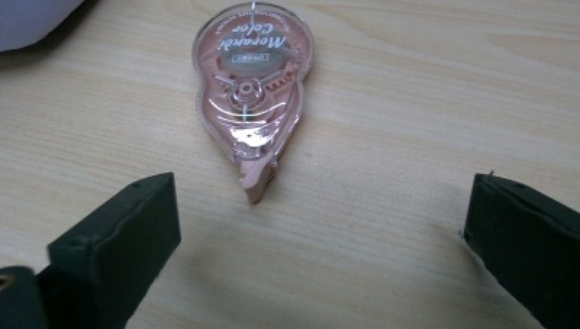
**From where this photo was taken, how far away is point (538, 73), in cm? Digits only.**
13.3

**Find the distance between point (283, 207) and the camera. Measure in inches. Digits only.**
4.3

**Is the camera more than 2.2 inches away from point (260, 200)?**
Yes.

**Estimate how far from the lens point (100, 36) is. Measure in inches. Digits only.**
6.3

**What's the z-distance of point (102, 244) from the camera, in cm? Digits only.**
5.6

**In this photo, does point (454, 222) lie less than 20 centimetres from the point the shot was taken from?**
Yes.

